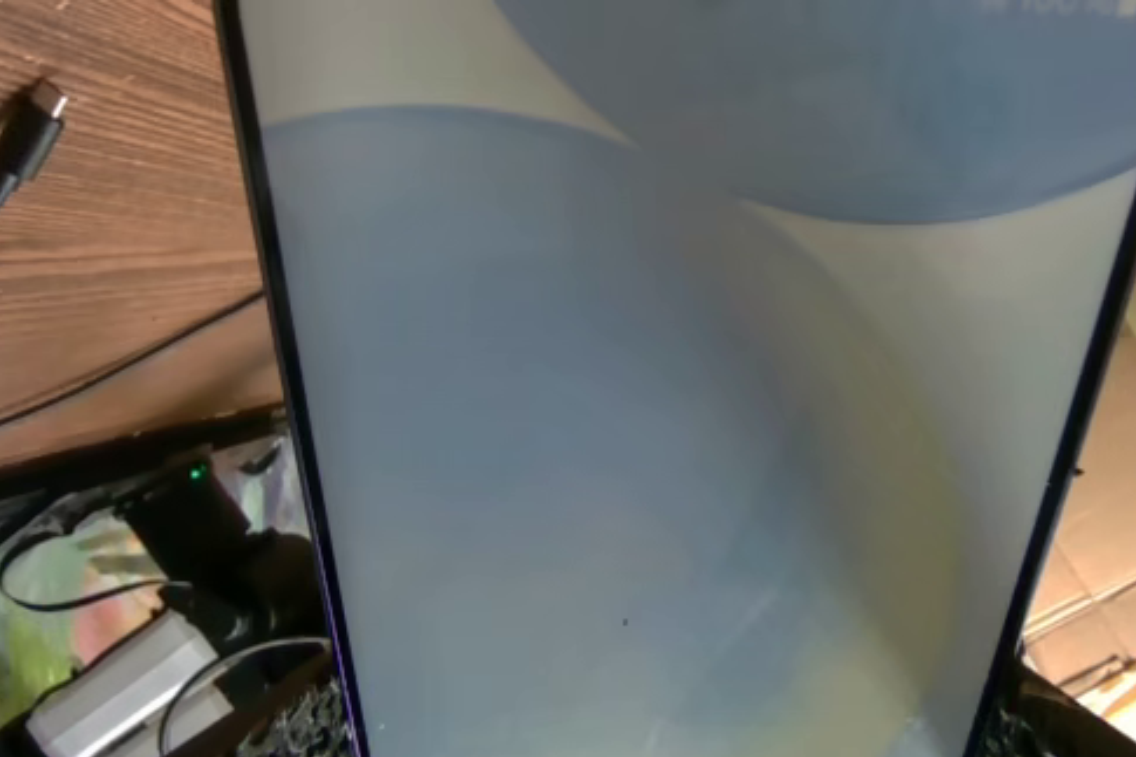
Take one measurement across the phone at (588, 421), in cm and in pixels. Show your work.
Actual size ~ 7.4 cm
Edge pixels: (293, 421), (1085, 421)
Size in the image = 1085 - 293 = 792 px
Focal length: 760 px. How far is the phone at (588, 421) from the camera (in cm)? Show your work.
Distance from the camera = focal length * actual size / size in the image = 760 * 7.4 / 792 = 7.1 cm
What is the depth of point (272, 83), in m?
0.060
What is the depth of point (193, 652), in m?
0.520
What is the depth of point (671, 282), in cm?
6.6
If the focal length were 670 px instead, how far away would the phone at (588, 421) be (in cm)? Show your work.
Distance from the camera = focal length * actual size / size in the image = 670 * 7.4 / 792 = 6.3 cm
